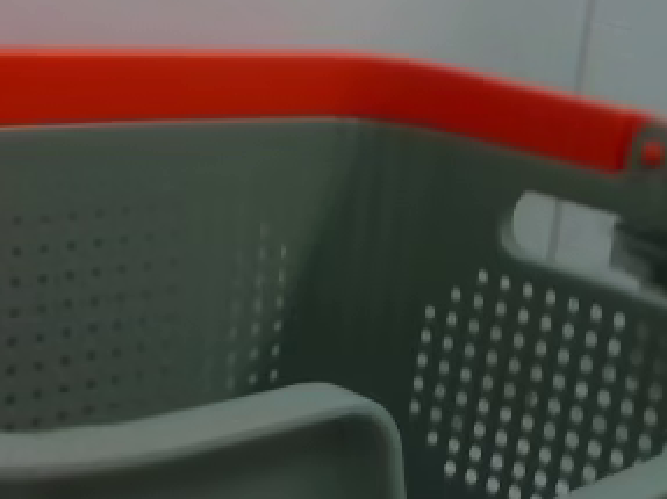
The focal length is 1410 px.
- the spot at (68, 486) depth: 17.7 centimeters.
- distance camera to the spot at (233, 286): 52.4 centimeters.
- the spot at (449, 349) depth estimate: 54.4 centimeters.
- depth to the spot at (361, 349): 55.6 centimeters.
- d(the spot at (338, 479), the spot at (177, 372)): 31.6 centimeters.
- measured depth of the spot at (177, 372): 51.7 centimeters.
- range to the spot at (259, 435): 18.6 centimeters.
